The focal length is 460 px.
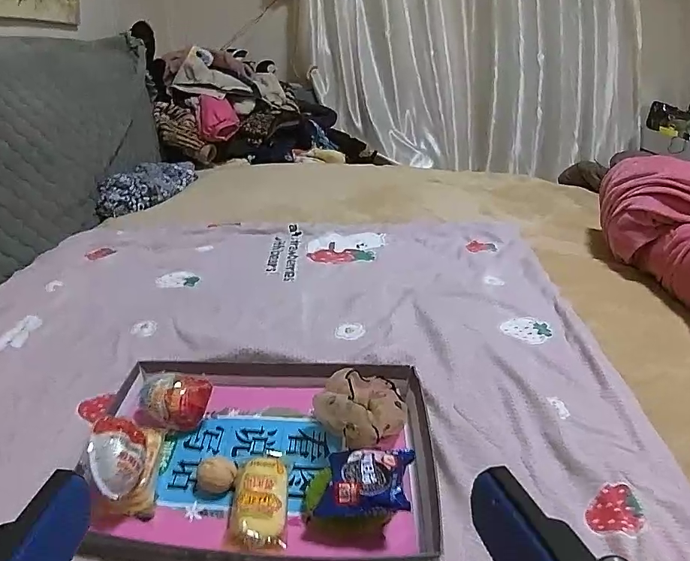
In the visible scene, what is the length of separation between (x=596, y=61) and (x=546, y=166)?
0.819 meters

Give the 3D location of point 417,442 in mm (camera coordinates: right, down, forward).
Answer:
(69, 147, 404)

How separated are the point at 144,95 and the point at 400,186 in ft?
3.456

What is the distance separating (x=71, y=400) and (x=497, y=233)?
0.838m

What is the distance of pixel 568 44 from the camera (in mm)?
2344

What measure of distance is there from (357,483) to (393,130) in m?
2.358

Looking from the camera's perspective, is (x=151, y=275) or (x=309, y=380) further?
(x=151, y=275)

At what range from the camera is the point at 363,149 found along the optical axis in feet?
7.378

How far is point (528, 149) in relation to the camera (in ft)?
8.515

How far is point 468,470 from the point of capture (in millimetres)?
379

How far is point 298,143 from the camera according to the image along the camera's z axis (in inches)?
76.58

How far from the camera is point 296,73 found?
2475 millimetres

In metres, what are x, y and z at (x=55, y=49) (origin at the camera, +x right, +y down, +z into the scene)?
(-0.850, -0.755, 1.095)

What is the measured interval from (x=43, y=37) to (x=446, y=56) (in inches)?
78.62

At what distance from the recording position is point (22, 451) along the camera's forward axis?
361 mm

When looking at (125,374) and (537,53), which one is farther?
(537,53)

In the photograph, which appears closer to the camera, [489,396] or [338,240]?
[489,396]

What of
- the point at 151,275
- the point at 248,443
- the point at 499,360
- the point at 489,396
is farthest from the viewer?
the point at 151,275

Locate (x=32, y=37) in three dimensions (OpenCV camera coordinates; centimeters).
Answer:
(-91.9, -80.2, 104.6)

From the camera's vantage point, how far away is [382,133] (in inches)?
95.56

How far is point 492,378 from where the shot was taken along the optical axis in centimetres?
49.7

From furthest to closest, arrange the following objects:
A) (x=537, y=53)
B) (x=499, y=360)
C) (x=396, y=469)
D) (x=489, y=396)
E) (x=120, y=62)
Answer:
(x=537, y=53) → (x=120, y=62) → (x=499, y=360) → (x=489, y=396) → (x=396, y=469)

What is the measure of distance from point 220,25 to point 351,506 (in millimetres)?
2737
